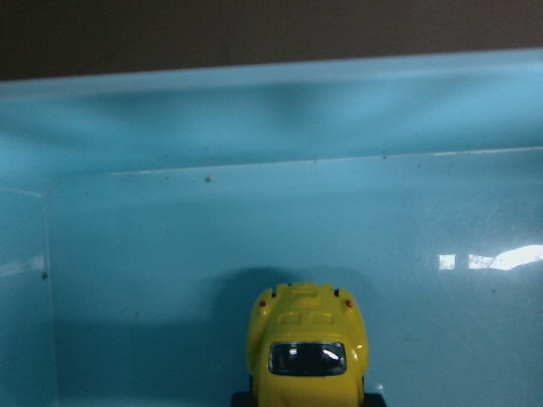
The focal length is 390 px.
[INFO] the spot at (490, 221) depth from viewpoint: 7.3 in
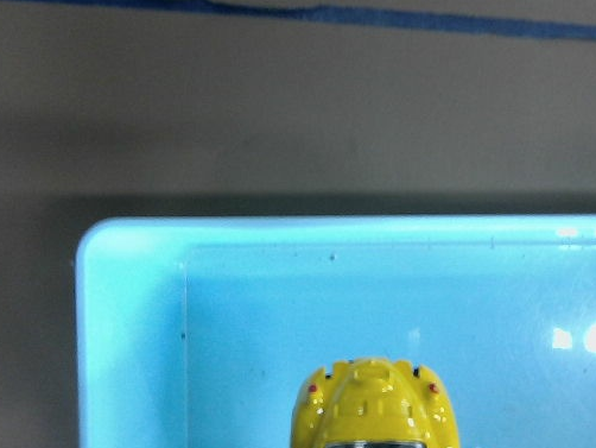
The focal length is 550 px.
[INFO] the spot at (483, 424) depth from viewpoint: 11.1 in
